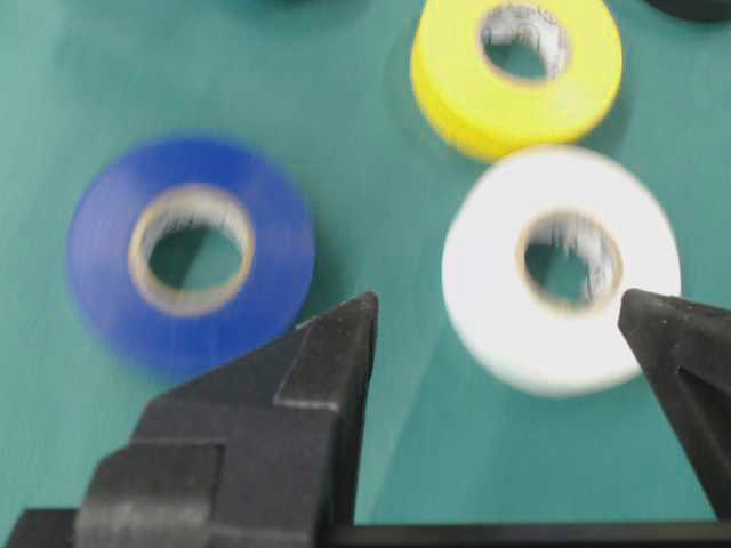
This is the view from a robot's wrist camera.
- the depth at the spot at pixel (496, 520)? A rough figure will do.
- That's 237 mm.
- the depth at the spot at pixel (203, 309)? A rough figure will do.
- That's 225 mm.
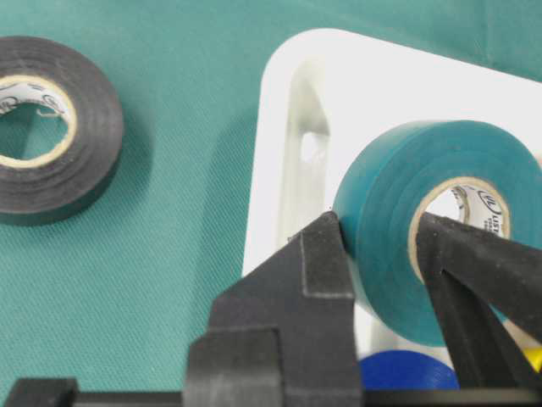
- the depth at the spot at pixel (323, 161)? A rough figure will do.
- That's 257 mm.
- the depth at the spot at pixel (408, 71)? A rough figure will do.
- That's 228 mm.
